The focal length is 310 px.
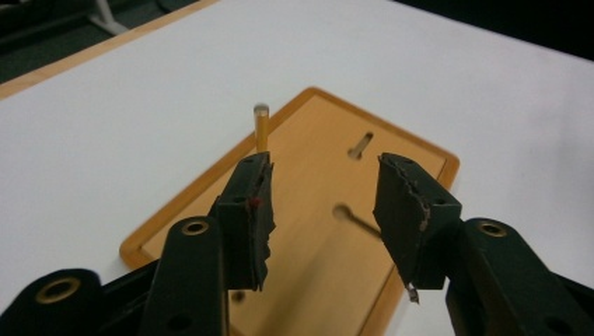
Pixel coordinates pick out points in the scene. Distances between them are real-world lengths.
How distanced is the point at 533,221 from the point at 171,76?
0.971ft

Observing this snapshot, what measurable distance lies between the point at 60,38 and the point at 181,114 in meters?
1.668

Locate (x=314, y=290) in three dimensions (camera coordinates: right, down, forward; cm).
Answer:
(0.8, 5.6, 13.8)

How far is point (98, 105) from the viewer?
0.772ft

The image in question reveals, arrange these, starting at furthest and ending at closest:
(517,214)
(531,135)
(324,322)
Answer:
(531,135) > (517,214) > (324,322)

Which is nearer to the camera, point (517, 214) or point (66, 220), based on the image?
point (66, 220)

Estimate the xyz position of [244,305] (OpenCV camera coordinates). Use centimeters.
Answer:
(-2.3, 6.0, 13.2)

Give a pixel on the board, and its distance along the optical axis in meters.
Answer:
(315,231), 0.157 meters

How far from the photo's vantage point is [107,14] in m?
1.459

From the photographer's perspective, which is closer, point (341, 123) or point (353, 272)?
point (353, 272)

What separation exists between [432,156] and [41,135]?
10.58 inches

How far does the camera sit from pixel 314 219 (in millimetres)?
161

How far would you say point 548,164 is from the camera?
231mm

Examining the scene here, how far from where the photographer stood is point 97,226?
0.172m

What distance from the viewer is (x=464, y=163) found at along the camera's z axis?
22.5 cm

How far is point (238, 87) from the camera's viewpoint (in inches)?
10.32

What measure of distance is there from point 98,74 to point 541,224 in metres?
0.355

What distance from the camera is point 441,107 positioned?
0.266m

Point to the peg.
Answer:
[261,129]
